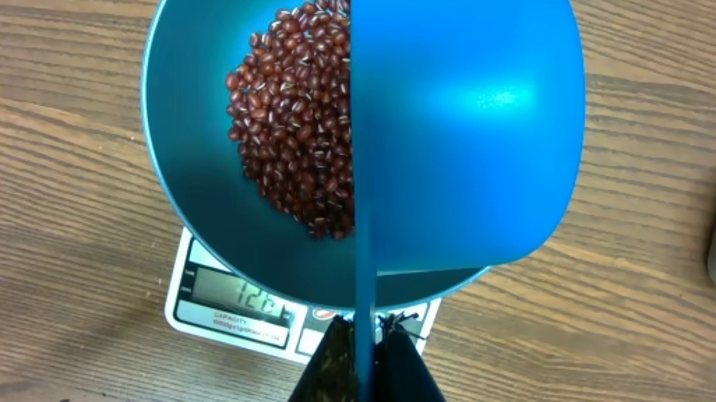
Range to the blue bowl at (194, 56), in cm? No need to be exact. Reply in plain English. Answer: Roughly 19 cm from the viewpoint.
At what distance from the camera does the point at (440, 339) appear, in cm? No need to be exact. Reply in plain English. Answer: Close to 29 cm.
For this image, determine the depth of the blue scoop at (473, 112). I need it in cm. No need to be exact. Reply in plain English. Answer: Looks like 9 cm.
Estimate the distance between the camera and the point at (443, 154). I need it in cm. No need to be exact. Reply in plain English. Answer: I'd say 9 cm.
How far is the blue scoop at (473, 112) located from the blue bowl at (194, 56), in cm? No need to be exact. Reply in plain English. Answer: The distance is about 15 cm.
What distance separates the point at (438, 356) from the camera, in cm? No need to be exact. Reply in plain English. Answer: It's about 29 cm away.
